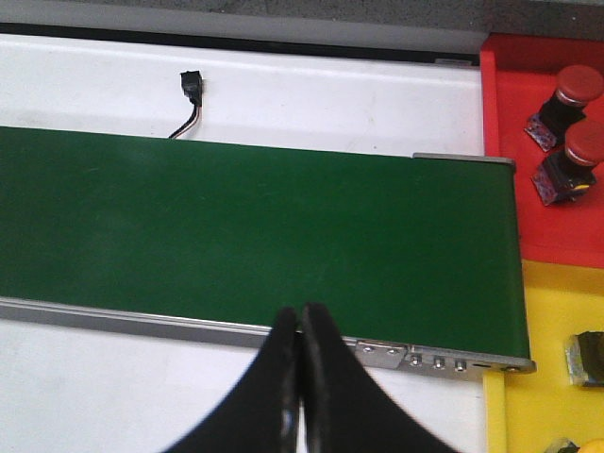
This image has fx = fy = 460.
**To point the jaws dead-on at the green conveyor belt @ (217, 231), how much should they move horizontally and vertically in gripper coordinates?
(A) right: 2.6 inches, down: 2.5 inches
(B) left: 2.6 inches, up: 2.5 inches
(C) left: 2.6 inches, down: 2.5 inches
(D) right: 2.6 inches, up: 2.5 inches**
C

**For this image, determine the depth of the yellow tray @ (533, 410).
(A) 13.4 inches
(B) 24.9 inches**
A

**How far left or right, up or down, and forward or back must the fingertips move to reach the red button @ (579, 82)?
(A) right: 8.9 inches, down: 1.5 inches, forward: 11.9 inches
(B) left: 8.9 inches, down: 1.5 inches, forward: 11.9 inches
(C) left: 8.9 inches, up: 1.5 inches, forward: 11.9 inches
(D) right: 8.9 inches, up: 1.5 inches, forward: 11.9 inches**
D

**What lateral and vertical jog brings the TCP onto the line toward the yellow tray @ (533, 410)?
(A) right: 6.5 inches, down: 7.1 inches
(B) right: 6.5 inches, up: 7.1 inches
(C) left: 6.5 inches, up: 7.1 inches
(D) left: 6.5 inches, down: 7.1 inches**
A

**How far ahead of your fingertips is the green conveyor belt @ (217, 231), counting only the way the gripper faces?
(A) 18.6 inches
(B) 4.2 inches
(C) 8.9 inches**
C

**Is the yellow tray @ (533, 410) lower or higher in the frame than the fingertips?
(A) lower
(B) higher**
A

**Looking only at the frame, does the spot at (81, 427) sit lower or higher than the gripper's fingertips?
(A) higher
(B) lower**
B

